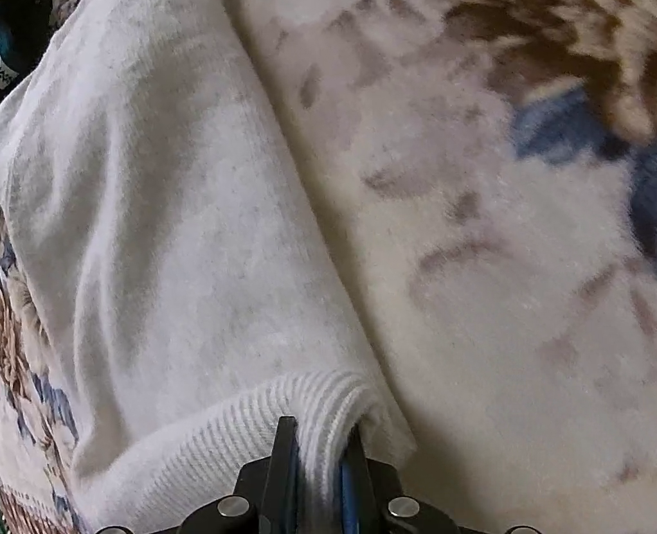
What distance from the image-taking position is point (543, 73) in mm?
136

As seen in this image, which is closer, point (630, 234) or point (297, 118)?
point (630, 234)

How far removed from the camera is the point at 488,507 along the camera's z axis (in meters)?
0.15

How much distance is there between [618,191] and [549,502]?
0.455 ft

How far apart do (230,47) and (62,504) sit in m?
0.54

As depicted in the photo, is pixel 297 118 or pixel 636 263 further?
pixel 297 118

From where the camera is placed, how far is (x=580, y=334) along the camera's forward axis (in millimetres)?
135

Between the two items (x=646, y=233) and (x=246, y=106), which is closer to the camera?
(x=646, y=233)

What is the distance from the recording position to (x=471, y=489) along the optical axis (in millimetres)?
151

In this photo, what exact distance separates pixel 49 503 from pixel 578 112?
2.263 feet

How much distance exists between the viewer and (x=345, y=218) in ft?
0.57

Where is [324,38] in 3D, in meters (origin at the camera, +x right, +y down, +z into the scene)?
(-0.001, -0.118, 0.179)

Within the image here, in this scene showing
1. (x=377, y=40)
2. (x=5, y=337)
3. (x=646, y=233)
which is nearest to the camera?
(x=646, y=233)

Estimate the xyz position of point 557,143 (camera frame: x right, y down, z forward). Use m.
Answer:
(0.092, -0.053, 0.137)

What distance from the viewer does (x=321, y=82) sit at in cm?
17.9

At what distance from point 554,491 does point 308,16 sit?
26.3cm

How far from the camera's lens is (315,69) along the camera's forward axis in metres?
0.18

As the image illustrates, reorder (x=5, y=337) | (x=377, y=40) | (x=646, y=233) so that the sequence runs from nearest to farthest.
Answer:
(x=646, y=233), (x=377, y=40), (x=5, y=337)

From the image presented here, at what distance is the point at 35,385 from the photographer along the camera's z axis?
0.36 metres

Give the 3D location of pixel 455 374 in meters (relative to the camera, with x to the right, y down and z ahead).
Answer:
(0.054, 0.044, 0.156)

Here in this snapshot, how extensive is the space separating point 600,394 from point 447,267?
0.284 ft

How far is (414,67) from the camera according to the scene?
0.16m

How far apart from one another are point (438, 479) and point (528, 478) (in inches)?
1.68
